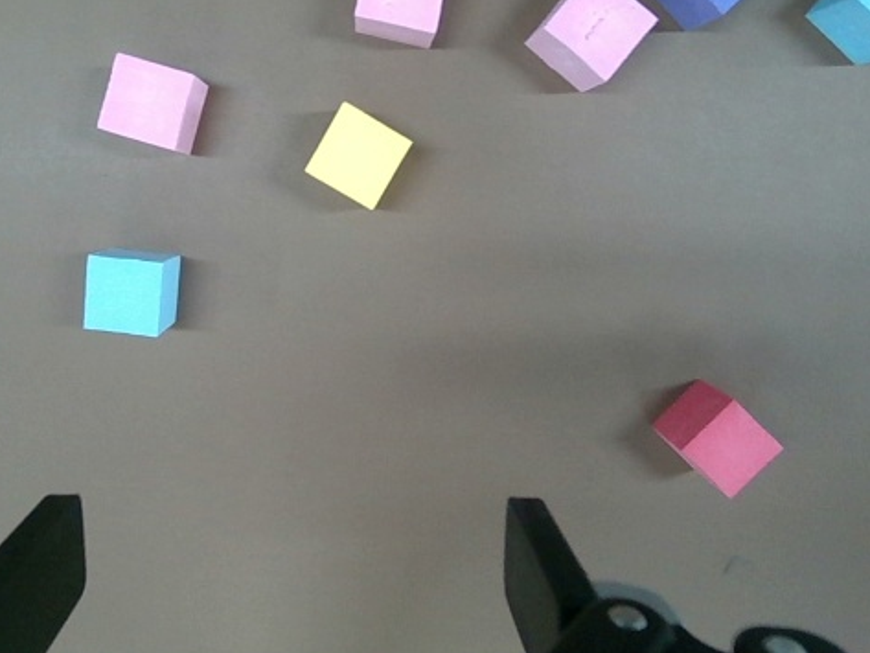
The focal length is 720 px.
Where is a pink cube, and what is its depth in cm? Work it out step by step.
Position in the image: (710, 431)
Edge pixels: (690, 463), (744, 409)
Apparent span = sqrt((744 - 690)**2 + (463 - 409)**2) = 76 px
Physical span ~ 6.1 cm
Depth = focal length * physical span / apparent span = 720 * 6.1 / 76 = 57.8 cm
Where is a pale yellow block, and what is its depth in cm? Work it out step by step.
Position in the image: (359, 155)
Edge pixels: (325, 136), (392, 175)
Apparent span = sqrt((392 - 325)**2 + (175 - 136)**2) = 78 px
Physical span ~ 5.9 cm
Depth = focal length * physical span / apparent span = 720 * 5.9 / 78 = 54.5 cm
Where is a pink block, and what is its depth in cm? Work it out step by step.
Position in the image: (596, 22)
Edge pixels: (559, 3), (626, 58)
Apparent span = sqrt((626 - 559)**2 + (58 - 3)**2) = 87 px
Physical span ~ 6.5 cm
Depth = focal length * physical span / apparent span = 720 * 6.5 / 87 = 53.8 cm
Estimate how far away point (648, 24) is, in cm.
53.0
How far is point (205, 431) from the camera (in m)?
0.633
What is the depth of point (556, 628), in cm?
11.5
